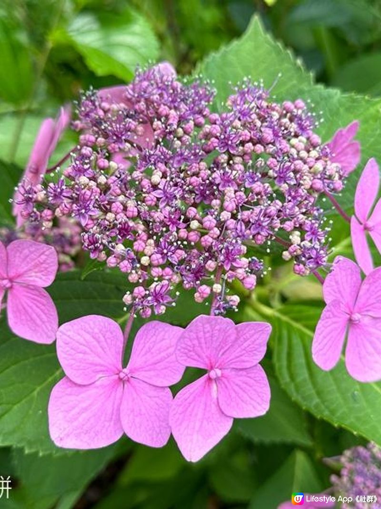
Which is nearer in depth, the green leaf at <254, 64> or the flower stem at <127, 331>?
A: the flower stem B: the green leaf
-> A
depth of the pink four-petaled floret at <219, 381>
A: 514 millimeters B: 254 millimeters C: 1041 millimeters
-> B
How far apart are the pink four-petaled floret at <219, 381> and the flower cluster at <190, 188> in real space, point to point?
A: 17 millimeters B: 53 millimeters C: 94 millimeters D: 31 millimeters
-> B
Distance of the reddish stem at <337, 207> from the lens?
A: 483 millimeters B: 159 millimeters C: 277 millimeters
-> C
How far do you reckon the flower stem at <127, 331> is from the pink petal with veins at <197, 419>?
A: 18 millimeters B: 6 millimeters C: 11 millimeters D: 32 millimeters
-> D
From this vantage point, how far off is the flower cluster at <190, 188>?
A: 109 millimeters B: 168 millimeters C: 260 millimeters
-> C
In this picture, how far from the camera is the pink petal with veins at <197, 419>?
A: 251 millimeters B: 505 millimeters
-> A
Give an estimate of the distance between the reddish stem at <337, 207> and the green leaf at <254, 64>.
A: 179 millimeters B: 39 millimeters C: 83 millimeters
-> C
